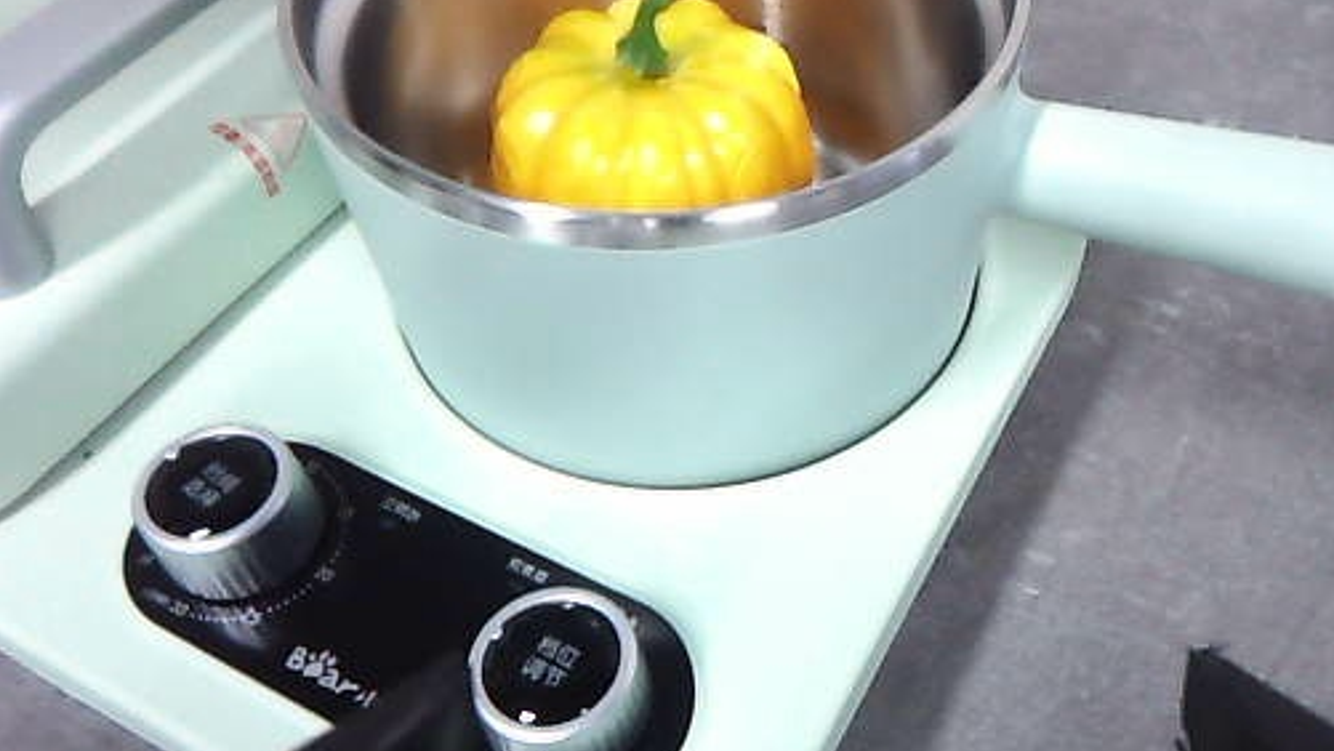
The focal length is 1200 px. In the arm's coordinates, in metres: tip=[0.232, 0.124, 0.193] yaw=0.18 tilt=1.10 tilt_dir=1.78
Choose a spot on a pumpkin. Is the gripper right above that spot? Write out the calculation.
Pumpkin: pixel (653, 107)
Where the gripper would land: below the image
Error right in the image ≈ -0.045 m
Error up in the image ≈ 0.183 m
Image right, in the arm's axes = (cos(yaw), sin(yaw)) = (cos(0.18), sin(0.18)) = (0.984, 0.179)
Image up, in the arm's axes = (-sin(yaw), cos(yaw)) = (-0.179, 0.984)
Move = error right × image right + error up × image up = -0.045 × (0.984, 0.179) + 0.183 × (-0.179, 0.984) = (-0.077, 0.172) m
Goal = tip + move = (0.232, 0.124) + (-0.077, 0.172) = (0.155, 0.296) m
Length of the move = √((-0.077)² + 0.172²) = 0.188 m
Lined up (within 0.02 m)? 0.188 ≥ 0.02, so no
